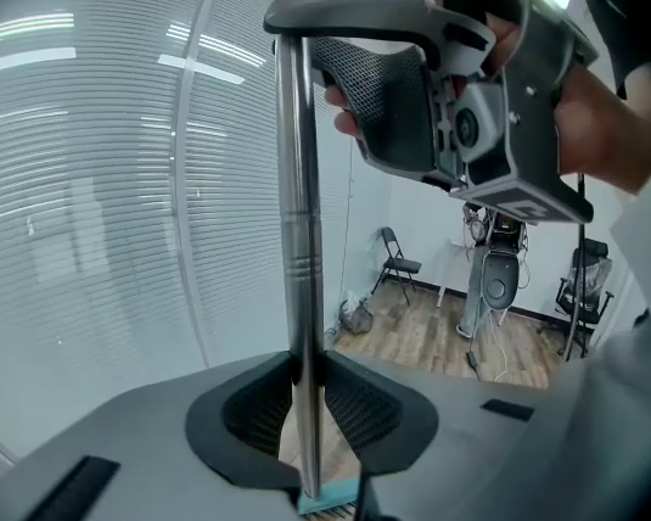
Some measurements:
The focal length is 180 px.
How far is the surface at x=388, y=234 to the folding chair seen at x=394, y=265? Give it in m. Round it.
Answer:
It comes to 0.4 m.
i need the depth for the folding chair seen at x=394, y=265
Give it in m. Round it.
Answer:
About 1.9 m.
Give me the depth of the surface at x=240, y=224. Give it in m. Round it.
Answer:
Estimated at 0.6 m.
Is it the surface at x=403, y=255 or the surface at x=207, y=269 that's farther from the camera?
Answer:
The surface at x=403, y=255, by depth.
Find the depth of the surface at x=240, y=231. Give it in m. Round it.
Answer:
Its depth is about 0.6 m.
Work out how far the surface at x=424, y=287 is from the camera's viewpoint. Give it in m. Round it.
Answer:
I'd say 2.3 m.
